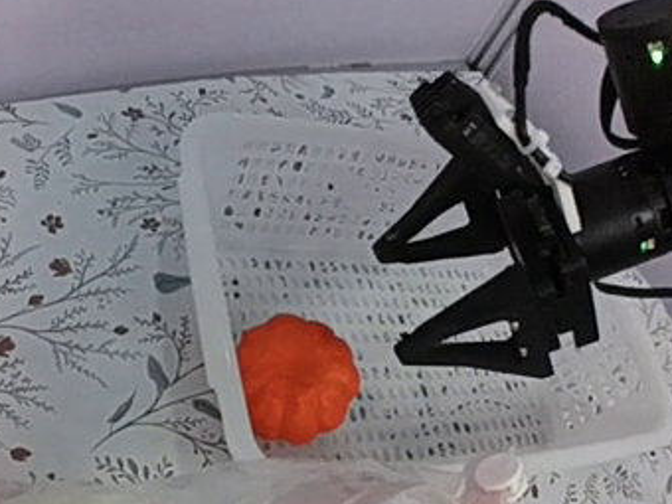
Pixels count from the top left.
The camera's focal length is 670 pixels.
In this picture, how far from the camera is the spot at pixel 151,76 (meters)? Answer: 0.615 m, roughly.
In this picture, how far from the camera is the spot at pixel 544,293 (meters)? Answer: 0.295 m, roughly.
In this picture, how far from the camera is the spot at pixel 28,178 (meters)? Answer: 0.476 m, roughly.
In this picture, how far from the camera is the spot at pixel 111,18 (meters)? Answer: 0.531 m, roughly.
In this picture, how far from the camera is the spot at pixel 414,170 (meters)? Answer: 0.527 m, roughly.
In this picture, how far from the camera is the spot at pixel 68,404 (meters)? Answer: 0.383 m, roughly.
